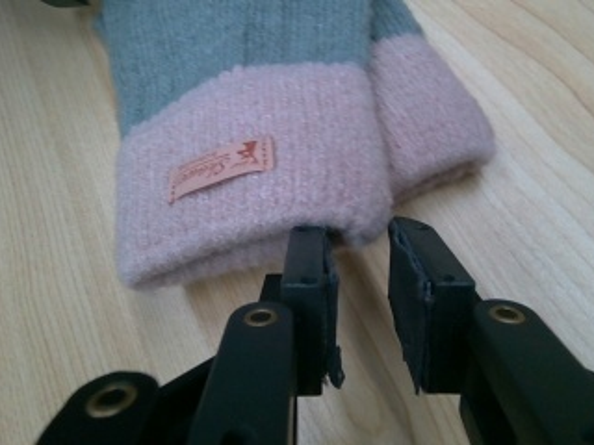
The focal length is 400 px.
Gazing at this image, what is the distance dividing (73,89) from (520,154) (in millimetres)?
176

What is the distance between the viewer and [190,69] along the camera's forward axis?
0.145 m

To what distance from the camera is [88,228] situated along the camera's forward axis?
14.9 cm

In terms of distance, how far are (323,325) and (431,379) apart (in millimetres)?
23

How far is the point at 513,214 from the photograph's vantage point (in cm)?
12.0

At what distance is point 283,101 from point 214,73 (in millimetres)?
31

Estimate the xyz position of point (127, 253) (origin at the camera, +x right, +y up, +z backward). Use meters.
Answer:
(-0.050, -0.009, -0.123)

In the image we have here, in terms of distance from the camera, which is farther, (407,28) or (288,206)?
(407,28)

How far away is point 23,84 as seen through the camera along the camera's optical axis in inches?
7.13

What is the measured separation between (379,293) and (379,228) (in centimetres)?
3.3

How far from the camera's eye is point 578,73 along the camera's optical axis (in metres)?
0.131

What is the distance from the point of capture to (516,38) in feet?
0.459

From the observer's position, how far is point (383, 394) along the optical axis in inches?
4.41

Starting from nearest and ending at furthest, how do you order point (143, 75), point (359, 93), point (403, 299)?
point (403, 299) < point (359, 93) < point (143, 75)

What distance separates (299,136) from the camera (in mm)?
120

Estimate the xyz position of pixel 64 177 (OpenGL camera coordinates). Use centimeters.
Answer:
(-8.9, 1.7, -16.0)

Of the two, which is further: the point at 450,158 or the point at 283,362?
the point at 450,158

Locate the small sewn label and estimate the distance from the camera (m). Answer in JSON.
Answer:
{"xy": [219, 169], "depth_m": 0.121}
